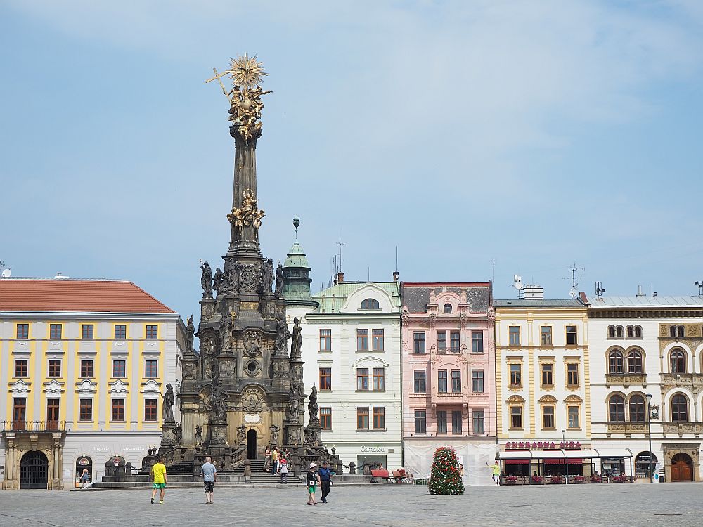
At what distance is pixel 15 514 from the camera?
3119 centimetres

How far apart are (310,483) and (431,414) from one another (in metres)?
42.2

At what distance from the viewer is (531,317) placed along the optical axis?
79.4 metres

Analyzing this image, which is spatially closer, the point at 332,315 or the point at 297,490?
the point at 297,490

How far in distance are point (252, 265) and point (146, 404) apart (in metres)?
23.7

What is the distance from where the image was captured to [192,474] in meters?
53.3

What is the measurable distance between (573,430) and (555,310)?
8.25 meters

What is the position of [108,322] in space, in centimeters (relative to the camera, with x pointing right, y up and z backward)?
(-1692, -409, -7962)

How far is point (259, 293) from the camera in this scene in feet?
193

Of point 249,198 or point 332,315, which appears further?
point 332,315

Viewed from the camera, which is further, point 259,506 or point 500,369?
point 500,369

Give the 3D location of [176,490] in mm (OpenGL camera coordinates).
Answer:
(-7332, -9545, -47969)

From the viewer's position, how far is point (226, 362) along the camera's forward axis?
56281mm

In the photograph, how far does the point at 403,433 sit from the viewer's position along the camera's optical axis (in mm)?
78125

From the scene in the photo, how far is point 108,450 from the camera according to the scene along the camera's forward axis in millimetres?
77625

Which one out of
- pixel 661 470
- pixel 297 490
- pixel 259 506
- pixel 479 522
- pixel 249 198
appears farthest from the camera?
pixel 661 470

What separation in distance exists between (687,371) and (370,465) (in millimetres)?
27517

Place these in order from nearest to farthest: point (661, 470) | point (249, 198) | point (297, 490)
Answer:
point (297, 490), point (249, 198), point (661, 470)

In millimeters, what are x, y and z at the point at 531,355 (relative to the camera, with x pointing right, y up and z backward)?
(12454, -6336, -78938)

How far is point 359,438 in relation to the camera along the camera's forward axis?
78125 millimetres

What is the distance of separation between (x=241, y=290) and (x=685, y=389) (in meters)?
35.4

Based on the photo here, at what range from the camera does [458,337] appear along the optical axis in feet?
261

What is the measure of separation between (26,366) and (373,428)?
79.6 feet
